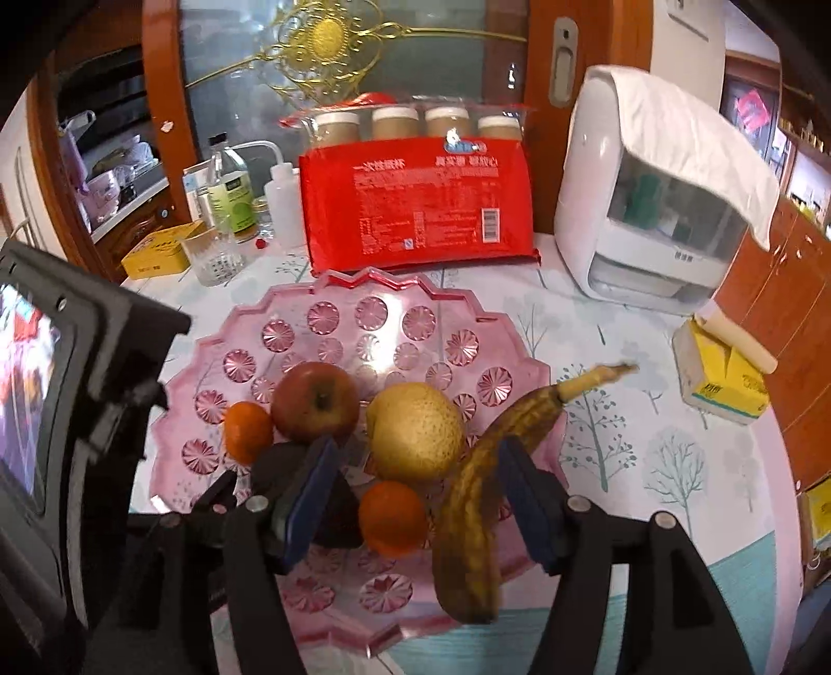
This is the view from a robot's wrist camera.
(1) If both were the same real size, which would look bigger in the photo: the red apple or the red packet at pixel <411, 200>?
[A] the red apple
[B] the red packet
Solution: A
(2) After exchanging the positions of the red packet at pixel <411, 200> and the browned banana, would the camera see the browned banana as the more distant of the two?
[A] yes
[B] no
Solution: A
